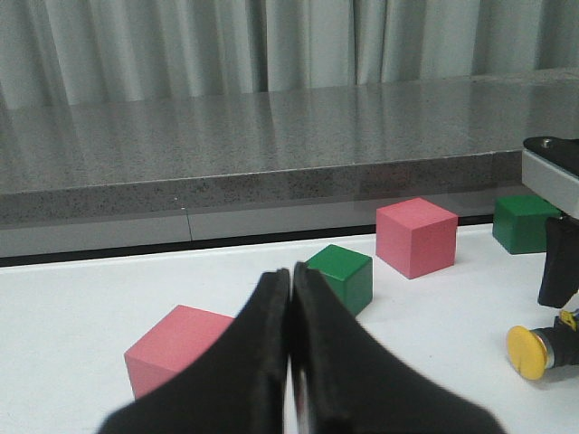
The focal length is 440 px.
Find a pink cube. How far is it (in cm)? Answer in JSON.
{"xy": [414, 230], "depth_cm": 44.4}
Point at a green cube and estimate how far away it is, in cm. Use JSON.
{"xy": [346, 268], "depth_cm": 40.4}
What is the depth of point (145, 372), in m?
0.30
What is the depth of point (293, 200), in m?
0.55
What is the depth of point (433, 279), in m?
0.46
